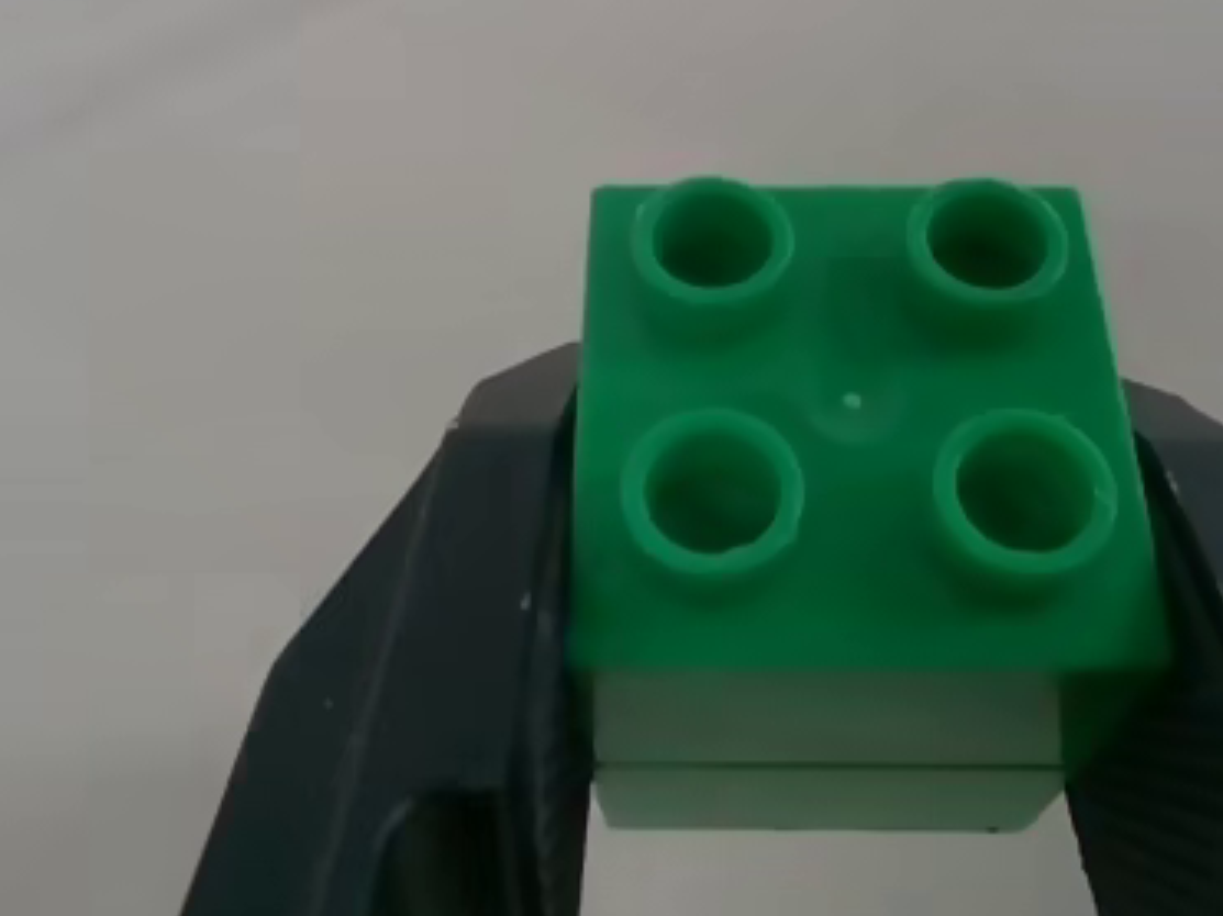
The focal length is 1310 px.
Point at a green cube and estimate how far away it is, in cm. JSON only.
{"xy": [871, 598], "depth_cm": 6.9}
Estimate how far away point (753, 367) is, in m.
0.077
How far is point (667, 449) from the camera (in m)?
0.071
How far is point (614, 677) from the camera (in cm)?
7.0
